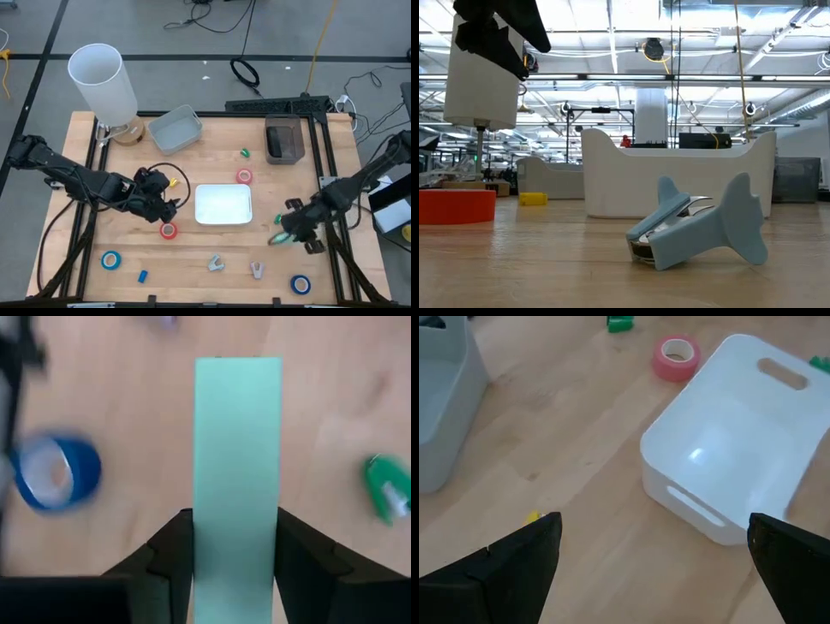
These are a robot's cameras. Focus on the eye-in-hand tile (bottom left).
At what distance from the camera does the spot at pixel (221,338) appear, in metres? 0.185 m.
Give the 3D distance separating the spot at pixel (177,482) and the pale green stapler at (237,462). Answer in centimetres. 11.7 cm.
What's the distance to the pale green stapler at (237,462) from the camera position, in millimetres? 88 mm.
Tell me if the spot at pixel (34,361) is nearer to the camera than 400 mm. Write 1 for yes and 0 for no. 1
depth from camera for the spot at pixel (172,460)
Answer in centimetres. 20.1 cm.
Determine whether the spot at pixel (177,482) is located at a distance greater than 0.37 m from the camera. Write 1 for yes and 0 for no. 0
